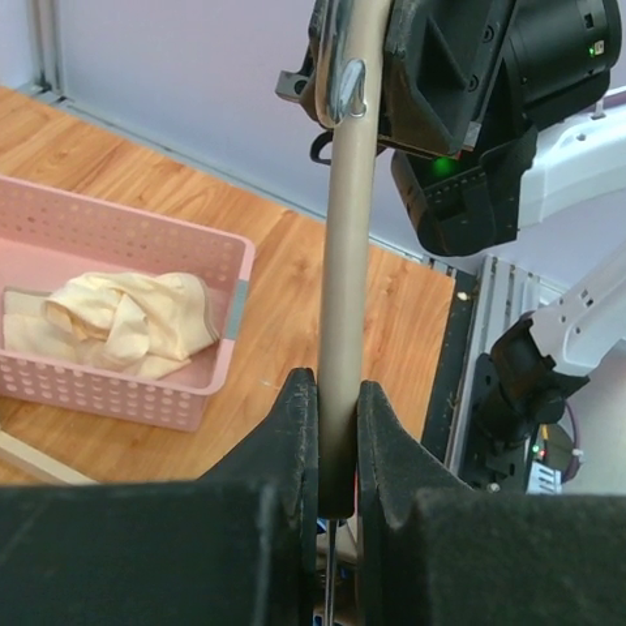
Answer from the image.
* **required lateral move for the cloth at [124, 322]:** left
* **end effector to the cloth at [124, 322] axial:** 0.229 metres
